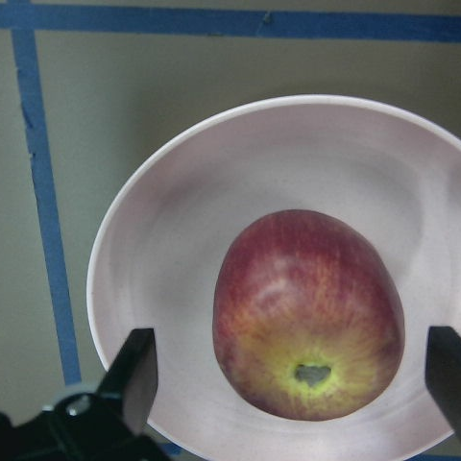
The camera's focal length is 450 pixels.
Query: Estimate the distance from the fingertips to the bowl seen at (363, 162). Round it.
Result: I estimate 8 centimeters.
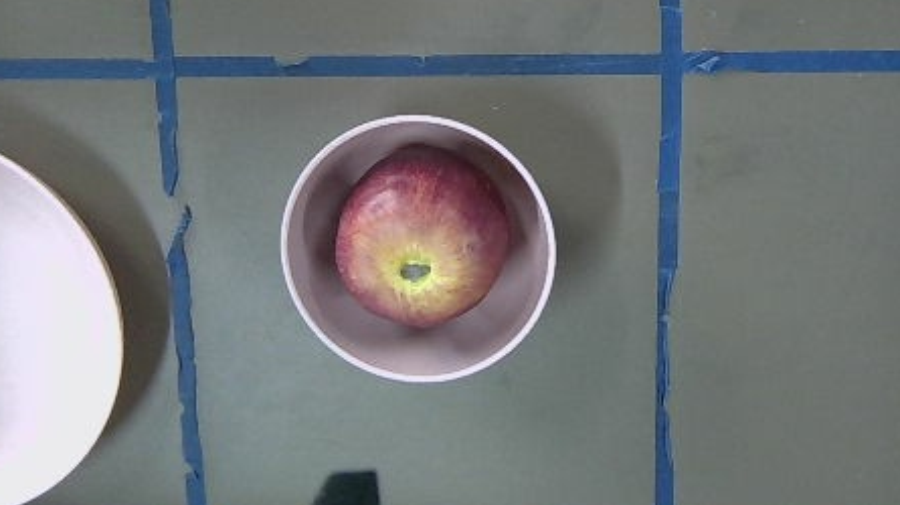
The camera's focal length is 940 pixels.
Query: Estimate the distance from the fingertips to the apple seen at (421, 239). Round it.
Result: I estimate 24 centimeters.
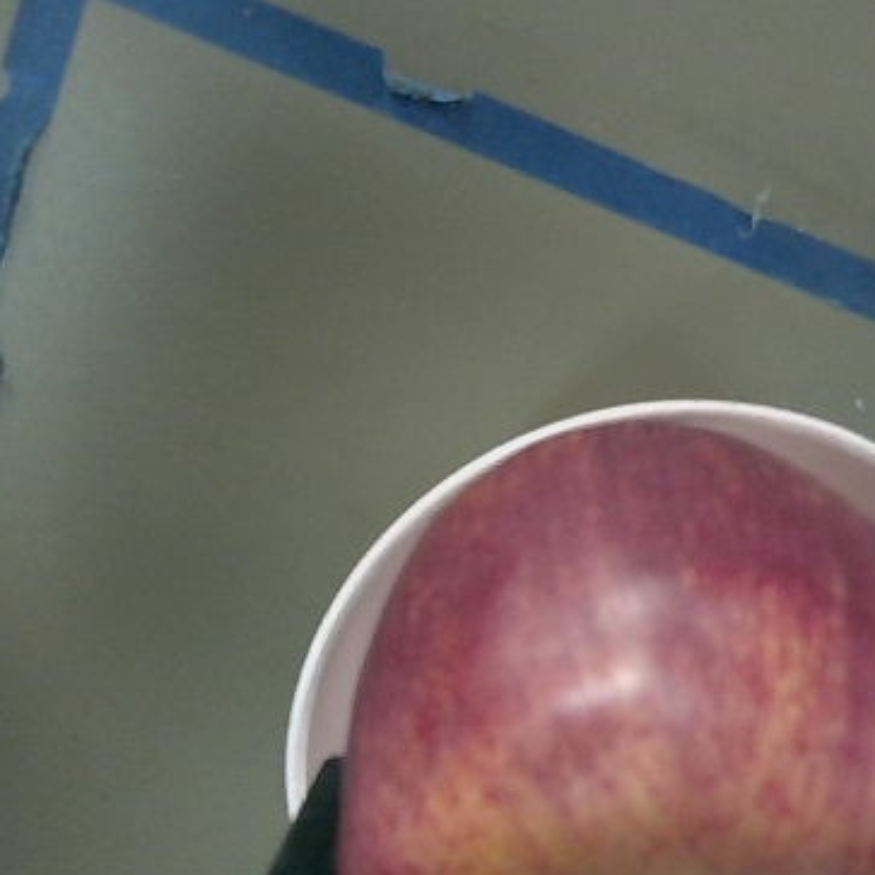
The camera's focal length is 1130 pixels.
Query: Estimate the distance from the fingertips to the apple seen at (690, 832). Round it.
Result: I estimate 5 centimeters.
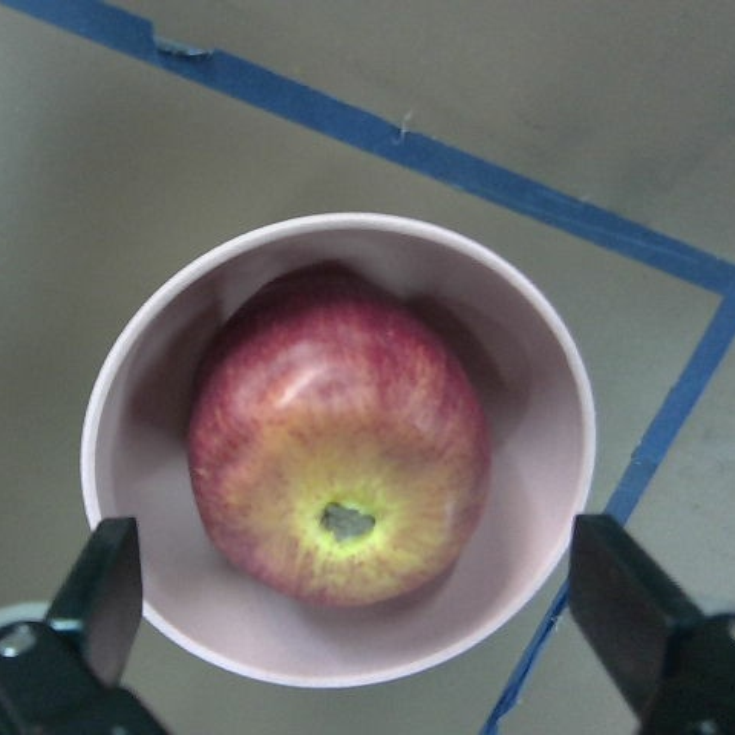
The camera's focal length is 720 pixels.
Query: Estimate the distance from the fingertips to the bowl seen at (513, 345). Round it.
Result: I estimate 7 centimeters.
